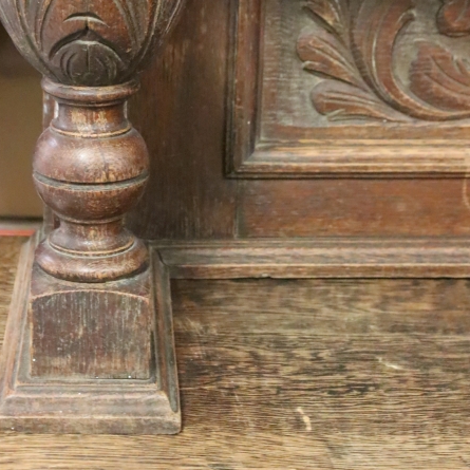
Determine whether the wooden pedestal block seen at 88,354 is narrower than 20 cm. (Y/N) Y.
